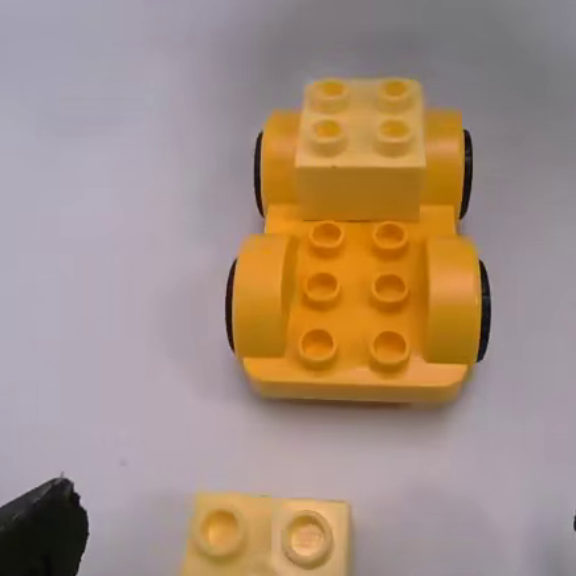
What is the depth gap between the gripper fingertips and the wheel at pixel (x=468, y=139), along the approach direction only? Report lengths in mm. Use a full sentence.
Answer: The remaining forward travel before the fingers are even with the wheel at pixel (x=468, y=139) is 83 mm.
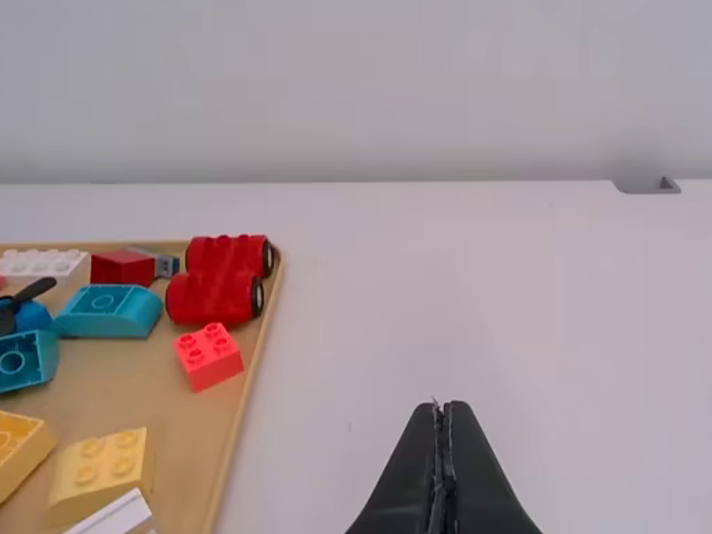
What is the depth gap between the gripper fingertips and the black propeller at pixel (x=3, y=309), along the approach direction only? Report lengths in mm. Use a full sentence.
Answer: The remaining forward travel before the fingers are even with the black propeller at pixel (x=3, y=309) is 225 mm.
